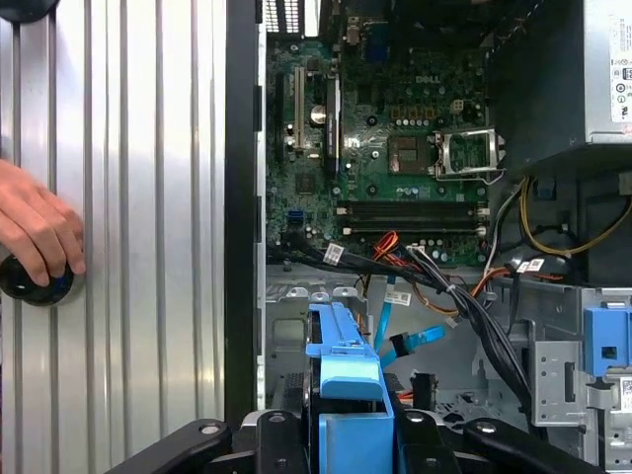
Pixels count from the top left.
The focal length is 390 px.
how far away is pixel <187, 337> from the camera in this shot
Give it in m. Round it.
about 0.43m
how far away is pixel <352, 27> from the camera in this shot
Give it in m. Round it.
about 0.40m
how far away is pixel <549, 106> from the camera in this shot
Give it in m. Round it.
about 0.33m
how far away is pixel <204, 99> from the camera in this shot
Give it in m. Round it.
about 0.44m
how far away is pixel <177, 312> from the camera in this shot
Give it in m. Round it.
about 0.43m
how far away is pixel <307, 18> from the camera in this shot
Give it in m. Round it.
about 0.40m
i need the depth for pixel <159, 25>
Give it in m. Round it.
about 0.44m
If you stretched a string from pixel <352, 27> straight to pixel <549, 106>, how long would it be in m? Round it.
about 0.20m
